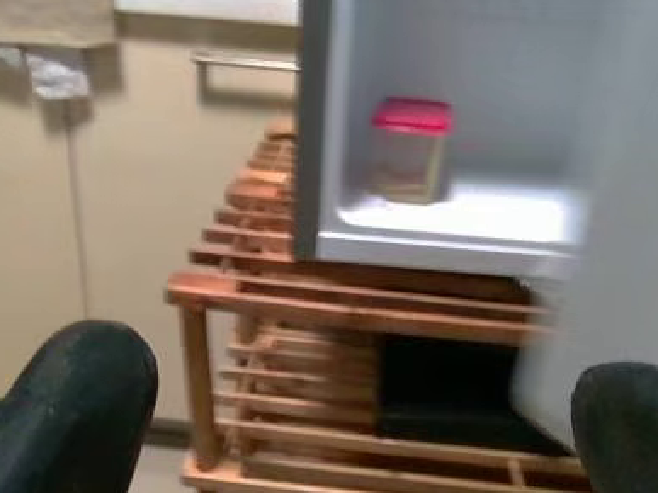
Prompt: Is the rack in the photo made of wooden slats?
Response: Yes, the rack is made of wooden slats.

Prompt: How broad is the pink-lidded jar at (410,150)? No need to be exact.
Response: About 2 inches

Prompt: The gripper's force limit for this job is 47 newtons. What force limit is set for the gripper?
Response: 47 newtons

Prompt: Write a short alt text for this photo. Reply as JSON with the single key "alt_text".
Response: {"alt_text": "A small open fridge-like compartment on a slatted wooden rack, seen between two dark gripper fingers"}

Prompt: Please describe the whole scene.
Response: A grey and white compartment that looks like a small fridge stands open on a slatted wooden rack, with a clear container with a pink lid inside. Cream-coloured cabinet fronts with a metal handle are behind it on the left. Two dark gripper fingers show at the lower corners, and the picture is a little blurry.

